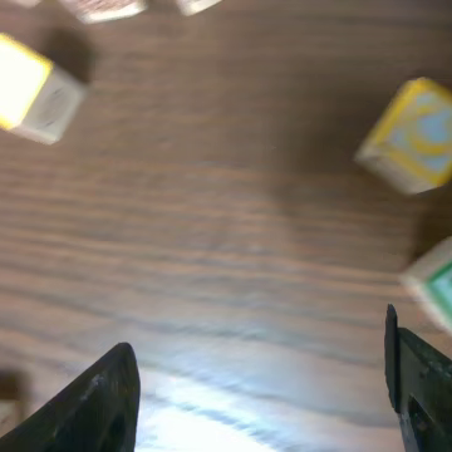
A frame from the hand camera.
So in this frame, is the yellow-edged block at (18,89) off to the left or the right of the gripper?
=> left
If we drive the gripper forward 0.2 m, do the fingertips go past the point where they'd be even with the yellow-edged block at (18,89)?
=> yes
